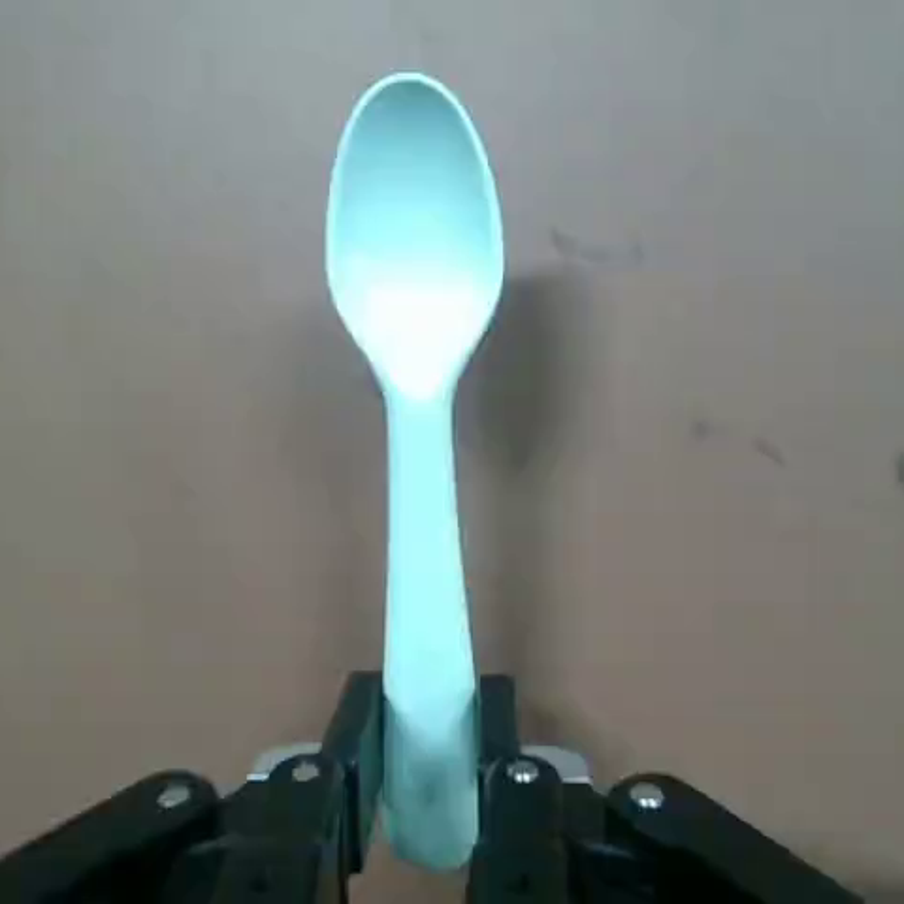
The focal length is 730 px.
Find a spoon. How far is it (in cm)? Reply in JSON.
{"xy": [417, 264], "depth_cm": 13.0}
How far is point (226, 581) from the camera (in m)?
0.18
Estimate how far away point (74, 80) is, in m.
0.17
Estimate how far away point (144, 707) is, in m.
0.19
